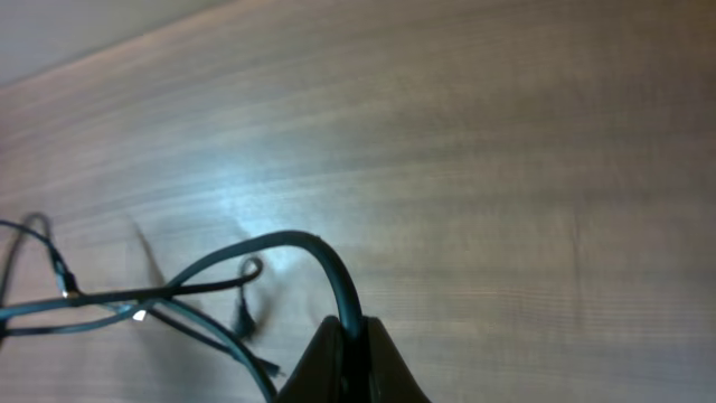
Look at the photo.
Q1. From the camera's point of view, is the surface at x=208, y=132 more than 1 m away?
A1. Nope

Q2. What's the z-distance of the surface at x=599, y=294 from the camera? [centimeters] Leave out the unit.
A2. 26.6

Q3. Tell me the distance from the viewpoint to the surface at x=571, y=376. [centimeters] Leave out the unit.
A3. 26.6

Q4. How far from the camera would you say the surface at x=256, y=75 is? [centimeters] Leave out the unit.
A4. 40.8

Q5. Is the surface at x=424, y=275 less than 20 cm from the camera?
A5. Nope

